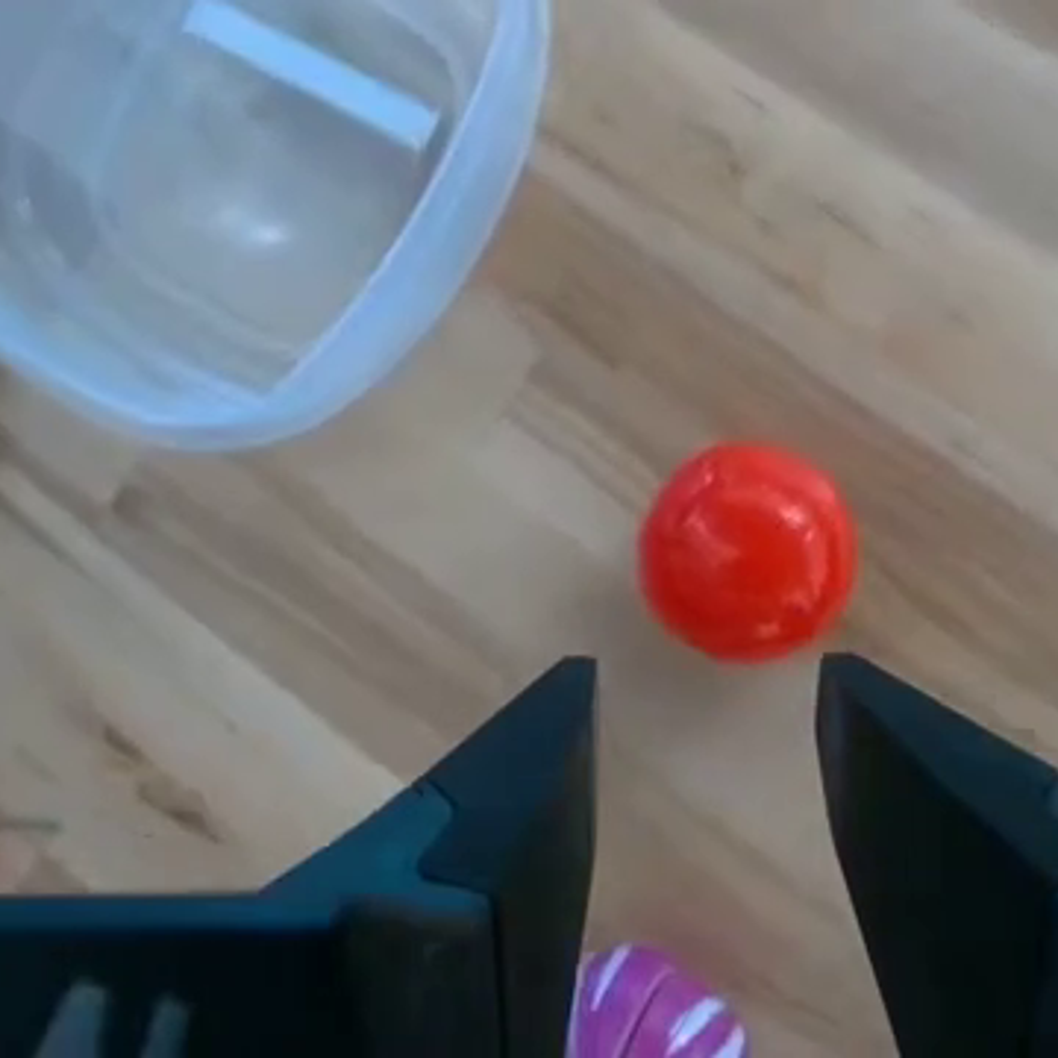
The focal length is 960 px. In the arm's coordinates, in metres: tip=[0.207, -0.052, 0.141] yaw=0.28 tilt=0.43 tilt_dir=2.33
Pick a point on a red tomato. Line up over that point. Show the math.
Red tomato: at (745, 551)
Where the gripper would land: (775, 625)
Offset right in the picture ≈ -0.008 m
Offset up in the picture ≈ 0.017 m
Picture right, in the arm's axes = (cos(yaw), sin(yaw)) = (cos(0.28), sin(0.28)) = (0.961, 0.276)
Picture up, in the arm's axes = (-sin(yaw), cos(yaw)) = (-0.276, 0.961)
Move = offset right * picture right + offset up * picture up = -0.008 * (0.961, 0.276) + 0.017 * (-0.276, 0.961) = (-0.012, 0.014) m
Goal = tip + move = (0.207, -0.052) + (-0.012, 0.014) = (0.195, -0.038) m
Length of the move = sqrt((-0.012)^2 + 0.014^2) = 0.018 m
Already lined up (within 0.02 m)? 0.018 < 0.02, so yes
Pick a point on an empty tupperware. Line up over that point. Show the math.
Empty tupperware: at (189, 180)
Where the gripper would land: (775, 625)
Offset right in the picture ≈ -0.178 m
Offset up in the picture ≈ 0.129 m
Picture right, in the arm's axes = (cos(yaw), sin(yaw)) = (cos(0.28), sin(0.28)) = (0.961, 0.276)
Picture up, in the arm's axes = (-sin(yaw), cos(yaw)) = (-0.276, 0.961)
Move = offset right * picture right + offset up * picture up = -0.178 * (0.961, 0.276) + 0.129 * (-0.276, 0.961) = (-0.207, 0.075) m
Goal = tip + move = (0.207, -0.052) + (-0.207, 0.075) = (0.000, 0.023) m
Length of the move = sqrt((-0.207)^2 + 0.075^2) = 0.220 m
Already lined up (within 0.02 m)? 0.220 >= 0.02, so no
